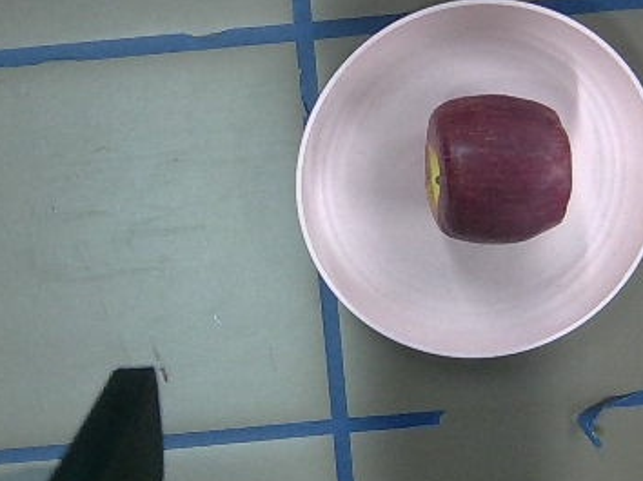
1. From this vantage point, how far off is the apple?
About 394 mm
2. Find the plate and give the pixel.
<367, 240>
